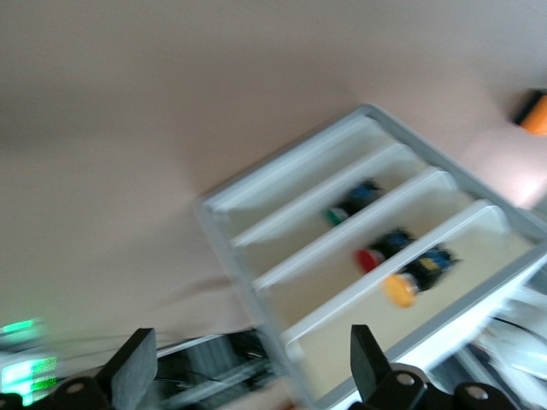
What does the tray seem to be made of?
Probably plastic
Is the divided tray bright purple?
No, the tray is white with a grey rim.
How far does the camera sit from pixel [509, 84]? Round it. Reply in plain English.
From the look of it, pixel [509, 84] is 62 cm from the camera.
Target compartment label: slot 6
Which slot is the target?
The target is slot 6.
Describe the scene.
A pale divided tray sits on a light surface, holding dark pieces with green, red and yellow-orange caps in its compartments. Another dark piece with an orange end lies outside the tray at the right. Dark gripper fingers show along the bottom edge, with glowing green lights at the lower left.
